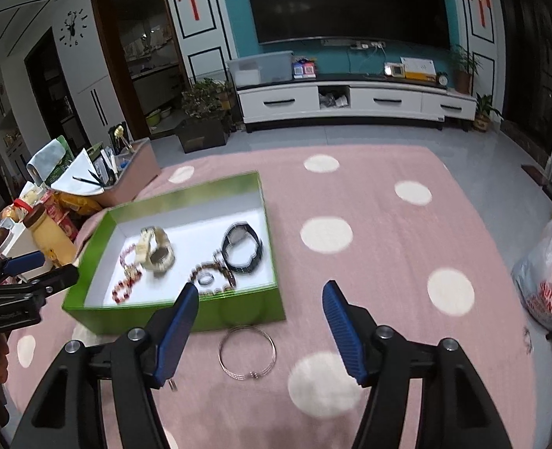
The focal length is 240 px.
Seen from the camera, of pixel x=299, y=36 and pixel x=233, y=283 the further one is pixel x=299, y=36.
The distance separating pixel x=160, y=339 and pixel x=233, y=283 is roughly 22cm.
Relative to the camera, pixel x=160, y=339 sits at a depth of 7cm.
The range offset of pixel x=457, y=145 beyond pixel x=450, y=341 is 132cm.
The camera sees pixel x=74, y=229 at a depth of 43cm.
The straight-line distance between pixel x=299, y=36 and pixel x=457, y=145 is 148cm.
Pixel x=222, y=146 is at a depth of 174cm.
